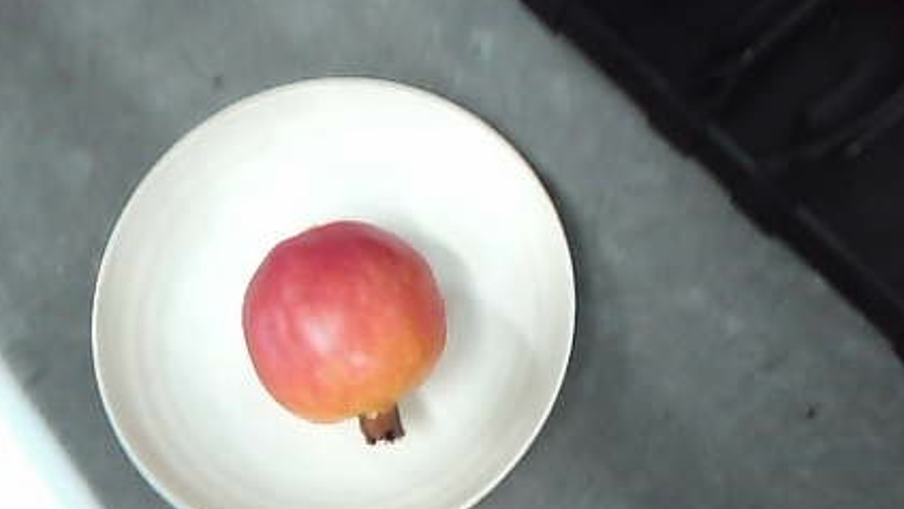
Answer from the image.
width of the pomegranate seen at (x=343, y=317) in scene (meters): 0.076
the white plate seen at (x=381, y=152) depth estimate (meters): 0.432
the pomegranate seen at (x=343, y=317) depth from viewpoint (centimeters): 34.9
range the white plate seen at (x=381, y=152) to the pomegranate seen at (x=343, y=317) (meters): 0.114
